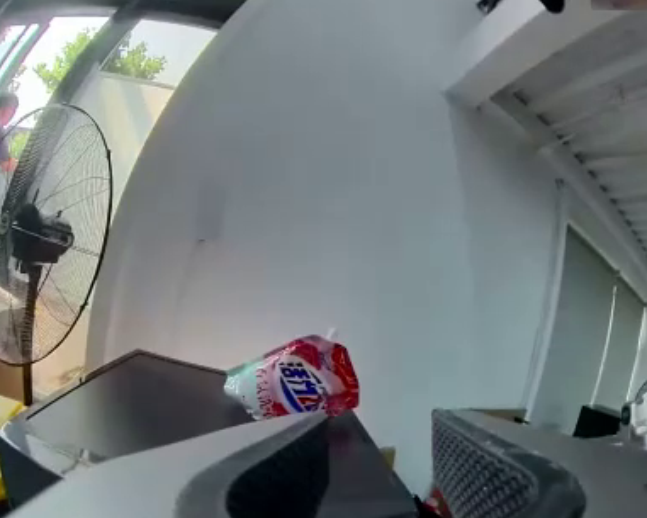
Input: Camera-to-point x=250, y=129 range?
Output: 1043 mm
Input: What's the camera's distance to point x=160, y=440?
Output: 316 mm
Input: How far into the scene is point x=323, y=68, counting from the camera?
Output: 1125 mm
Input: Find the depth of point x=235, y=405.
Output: 505 mm
